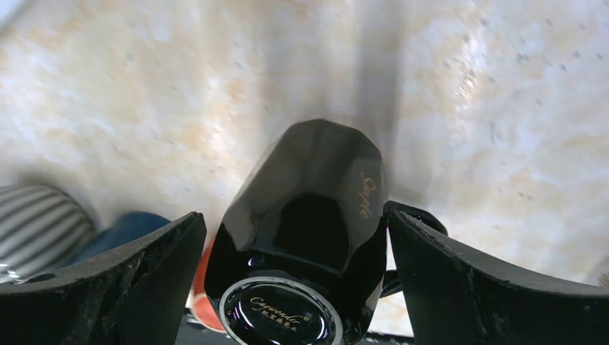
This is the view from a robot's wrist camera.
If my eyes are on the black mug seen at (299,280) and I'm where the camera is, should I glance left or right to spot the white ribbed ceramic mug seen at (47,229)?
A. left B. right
A. left
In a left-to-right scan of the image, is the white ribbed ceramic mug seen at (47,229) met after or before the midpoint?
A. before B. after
A. before
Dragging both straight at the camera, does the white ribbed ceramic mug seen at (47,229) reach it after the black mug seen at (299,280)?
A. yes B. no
A. yes
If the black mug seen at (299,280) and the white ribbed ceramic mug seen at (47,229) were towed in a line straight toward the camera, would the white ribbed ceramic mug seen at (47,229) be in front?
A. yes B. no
B. no
